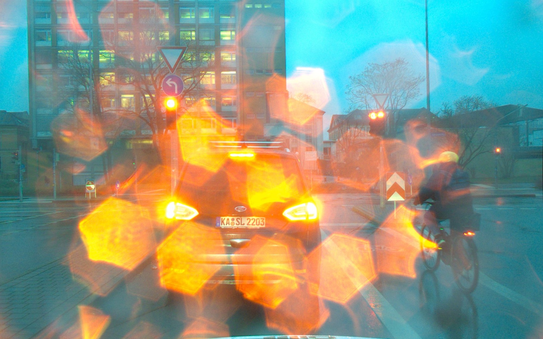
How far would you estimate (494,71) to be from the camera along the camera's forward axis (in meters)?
11.6

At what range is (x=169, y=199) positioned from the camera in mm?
4670

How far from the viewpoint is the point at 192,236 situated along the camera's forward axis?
15.1 ft

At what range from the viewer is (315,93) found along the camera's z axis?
15837 millimetres

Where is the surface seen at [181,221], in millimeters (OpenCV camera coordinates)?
(-964, 532, 4670)

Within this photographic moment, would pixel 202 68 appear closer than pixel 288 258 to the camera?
No

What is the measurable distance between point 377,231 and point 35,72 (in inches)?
3105

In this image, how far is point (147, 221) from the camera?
1221 centimetres

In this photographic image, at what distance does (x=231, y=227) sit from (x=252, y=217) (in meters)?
0.23

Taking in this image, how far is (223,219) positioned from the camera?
15.4 ft

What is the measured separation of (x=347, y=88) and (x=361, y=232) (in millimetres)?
5323

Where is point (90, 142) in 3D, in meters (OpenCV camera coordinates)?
(-12.12, -1.49, 29.84)

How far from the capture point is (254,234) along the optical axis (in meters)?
4.69

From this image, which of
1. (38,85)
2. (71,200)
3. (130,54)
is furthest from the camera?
(38,85)

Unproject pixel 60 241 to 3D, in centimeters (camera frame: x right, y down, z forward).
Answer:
(-1288, 424, 2732)

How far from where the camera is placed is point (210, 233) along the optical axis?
183 inches

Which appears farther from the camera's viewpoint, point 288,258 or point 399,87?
point 399,87

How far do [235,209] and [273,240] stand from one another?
50 centimetres

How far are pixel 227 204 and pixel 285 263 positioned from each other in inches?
32.5

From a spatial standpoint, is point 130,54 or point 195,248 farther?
point 130,54

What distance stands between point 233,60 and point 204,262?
9.04 metres

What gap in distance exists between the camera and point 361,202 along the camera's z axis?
12539 millimetres

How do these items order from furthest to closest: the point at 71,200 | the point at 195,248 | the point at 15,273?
the point at 71,200 → the point at 15,273 → the point at 195,248
